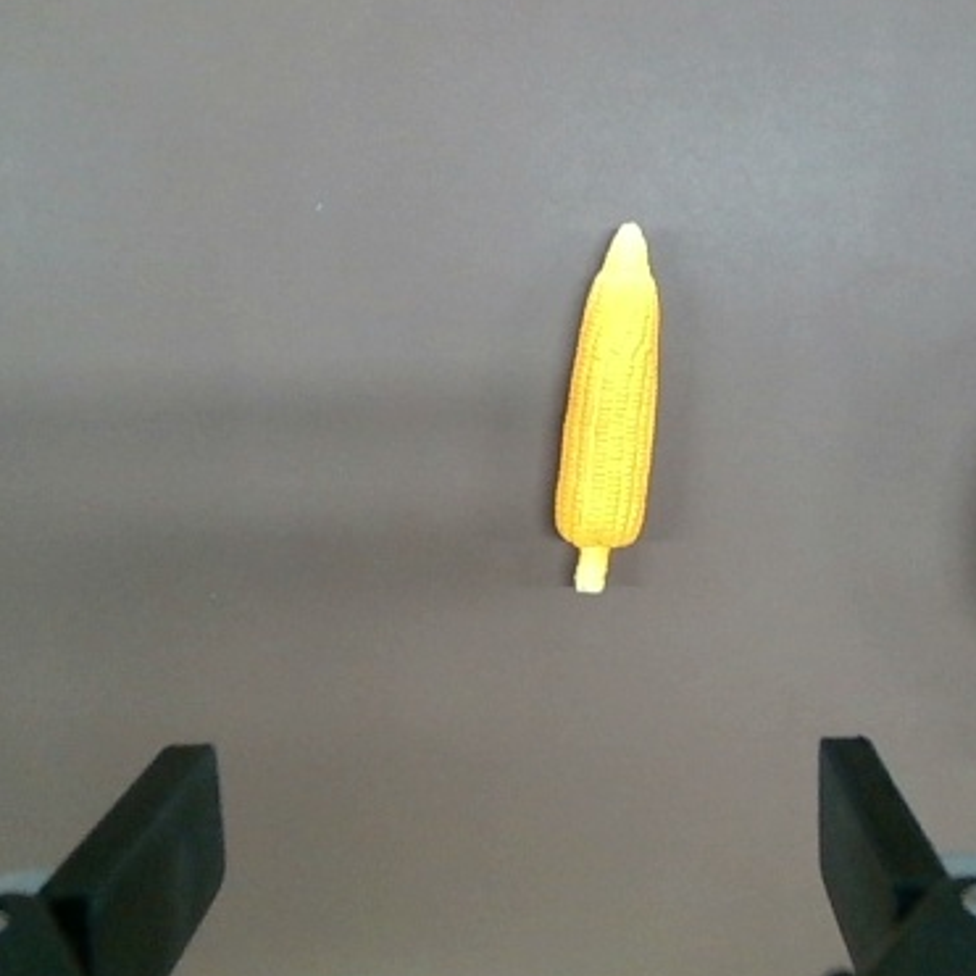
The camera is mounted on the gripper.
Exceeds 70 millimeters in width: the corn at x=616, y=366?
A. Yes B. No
B
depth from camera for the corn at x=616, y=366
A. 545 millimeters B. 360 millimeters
A
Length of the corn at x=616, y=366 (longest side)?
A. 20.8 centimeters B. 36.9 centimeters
A
